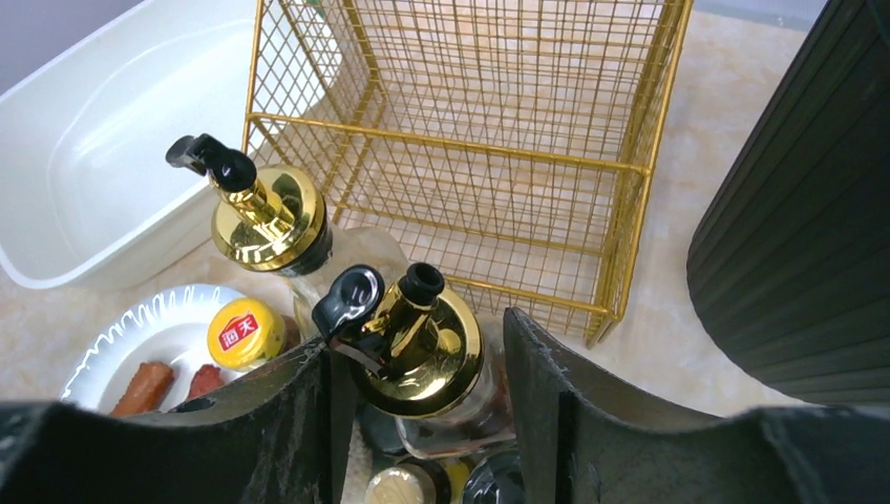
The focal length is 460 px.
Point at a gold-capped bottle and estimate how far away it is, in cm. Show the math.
Pixel: (273, 231)
Opposite edges: (233, 261), (314, 183)
Size in pixels = sqrt((314 - 233)^2 + (261 - 183)^2) = 112 px
Real size: about 3.4 cm
Distance = focal length * real size / size in pixels = 460 * 3.4 / 112 = 14.0 cm
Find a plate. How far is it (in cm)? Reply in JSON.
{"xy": [159, 331], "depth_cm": 38.9}
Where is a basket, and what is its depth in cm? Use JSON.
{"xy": [527, 114], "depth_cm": 45.6}
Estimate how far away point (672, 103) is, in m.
0.435
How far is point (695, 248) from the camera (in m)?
0.348
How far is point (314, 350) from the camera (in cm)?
10.3
